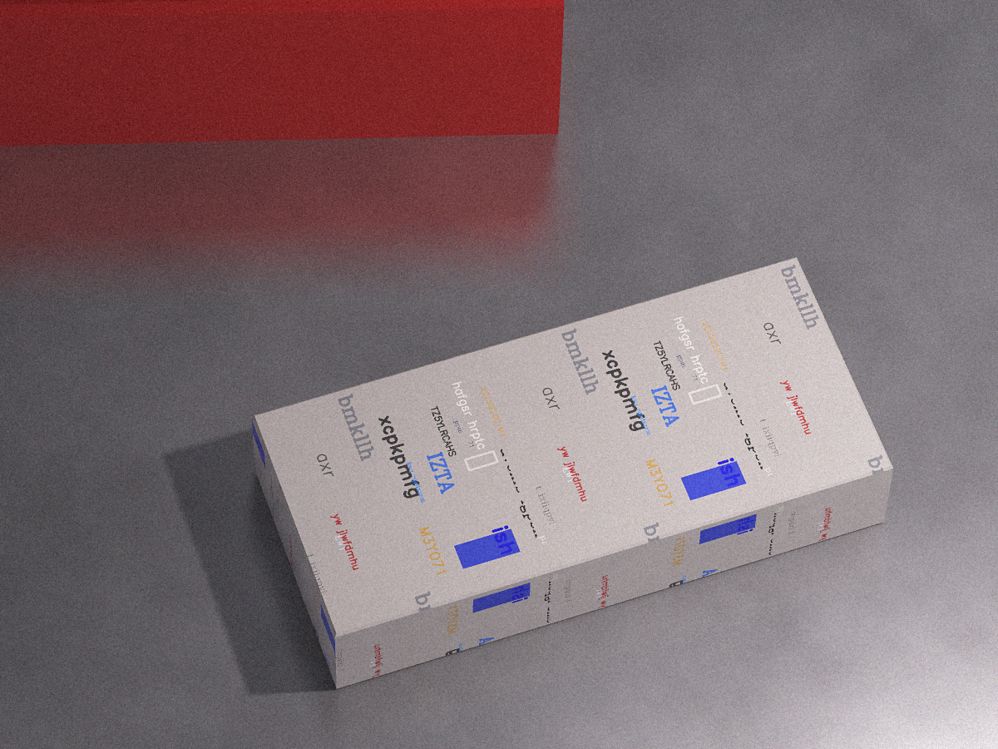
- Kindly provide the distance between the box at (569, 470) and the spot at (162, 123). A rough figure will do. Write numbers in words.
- Twenty-one centimetres
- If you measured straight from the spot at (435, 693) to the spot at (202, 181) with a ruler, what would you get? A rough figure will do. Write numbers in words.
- Twenty-one centimetres
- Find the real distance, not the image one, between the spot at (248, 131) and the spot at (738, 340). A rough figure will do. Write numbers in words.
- Twenty centimetres
